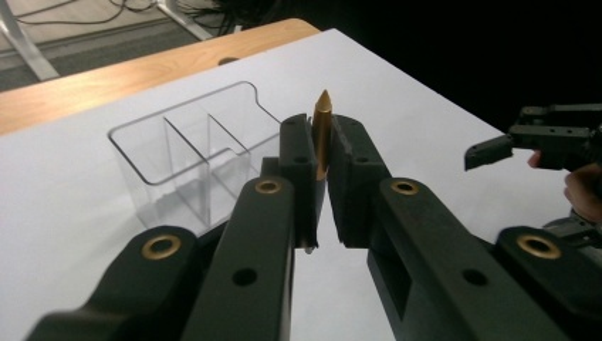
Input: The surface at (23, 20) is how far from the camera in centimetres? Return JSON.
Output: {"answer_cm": 146.5}
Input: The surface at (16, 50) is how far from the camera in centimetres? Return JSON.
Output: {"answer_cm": 131.1}
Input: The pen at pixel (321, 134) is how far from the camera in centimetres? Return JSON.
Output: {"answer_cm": 11.5}
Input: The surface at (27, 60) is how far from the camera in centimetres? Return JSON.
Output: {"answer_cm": 124.5}
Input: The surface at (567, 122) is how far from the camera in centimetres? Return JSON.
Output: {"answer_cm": 24.4}
